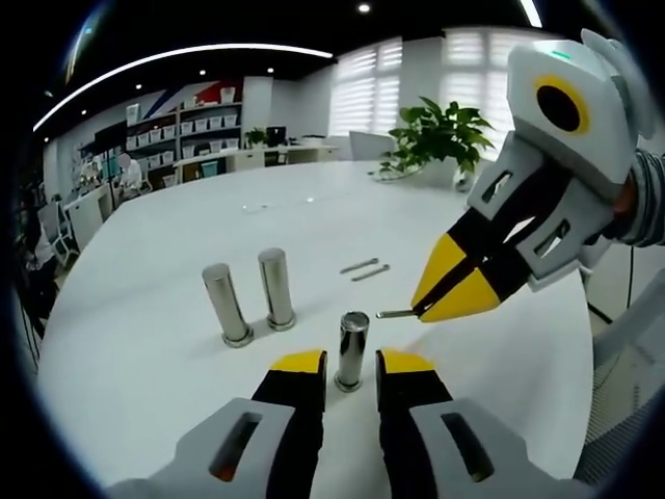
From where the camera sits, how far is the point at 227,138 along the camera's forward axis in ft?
12.578

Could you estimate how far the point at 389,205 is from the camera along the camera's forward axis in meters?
0.482

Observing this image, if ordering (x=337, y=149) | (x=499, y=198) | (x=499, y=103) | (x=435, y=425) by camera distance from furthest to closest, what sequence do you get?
1. (x=337, y=149)
2. (x=499, y=103)
3. (x=499, y=198)
4. (x=435, y=425)

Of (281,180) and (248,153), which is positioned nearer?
(281,180)

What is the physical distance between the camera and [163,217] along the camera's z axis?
37.1 centimetres

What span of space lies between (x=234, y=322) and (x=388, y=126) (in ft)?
11.359

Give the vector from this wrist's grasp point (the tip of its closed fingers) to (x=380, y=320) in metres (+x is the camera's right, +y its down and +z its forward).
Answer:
(0.026, -0.001, 0.069)

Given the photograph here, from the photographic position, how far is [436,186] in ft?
2.568

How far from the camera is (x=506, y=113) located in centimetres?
156.5

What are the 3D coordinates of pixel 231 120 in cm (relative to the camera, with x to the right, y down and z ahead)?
(-253.8, -296.7, 369.9)

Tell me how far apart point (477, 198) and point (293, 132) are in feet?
18.832

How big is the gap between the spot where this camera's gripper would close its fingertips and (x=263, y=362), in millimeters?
70

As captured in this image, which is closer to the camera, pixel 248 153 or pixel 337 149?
pixel 248 153

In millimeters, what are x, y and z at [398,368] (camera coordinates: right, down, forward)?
(22, 48, 83)

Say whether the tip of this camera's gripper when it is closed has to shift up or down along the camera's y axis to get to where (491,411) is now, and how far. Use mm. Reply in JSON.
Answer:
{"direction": "down", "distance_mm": 52}

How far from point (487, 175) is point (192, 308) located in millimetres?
262

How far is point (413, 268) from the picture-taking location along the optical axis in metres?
0.259

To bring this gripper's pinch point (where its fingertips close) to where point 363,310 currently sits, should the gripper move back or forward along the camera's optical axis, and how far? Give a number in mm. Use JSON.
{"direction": "forward", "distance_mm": 79}

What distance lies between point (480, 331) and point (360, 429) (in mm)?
141

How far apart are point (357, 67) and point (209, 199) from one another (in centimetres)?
411.2

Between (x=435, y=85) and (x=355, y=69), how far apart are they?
5.889ft

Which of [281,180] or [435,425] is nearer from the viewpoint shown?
[435,425]

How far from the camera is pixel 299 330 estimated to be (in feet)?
0.555

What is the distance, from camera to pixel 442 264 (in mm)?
117

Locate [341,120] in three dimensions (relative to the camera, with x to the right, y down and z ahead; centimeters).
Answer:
(-9.8, -253.8, 360.1)

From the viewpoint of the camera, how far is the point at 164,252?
0.252 metres

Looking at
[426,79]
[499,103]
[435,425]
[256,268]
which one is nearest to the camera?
[435,425]
